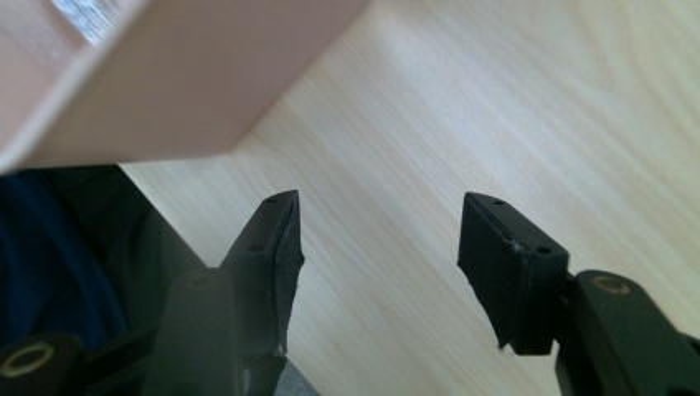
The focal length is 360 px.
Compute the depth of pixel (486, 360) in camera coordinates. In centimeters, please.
Depth: 21.2 centimeters.
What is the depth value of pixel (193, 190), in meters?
Roughly 0.224 meters.
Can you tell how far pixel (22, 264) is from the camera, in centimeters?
It's 27.0 centimeters away.
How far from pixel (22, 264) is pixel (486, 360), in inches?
About 13.3 inches, straight-line.
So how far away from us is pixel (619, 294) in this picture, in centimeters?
Close to 6.4 centimeters.
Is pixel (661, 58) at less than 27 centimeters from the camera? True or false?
True.
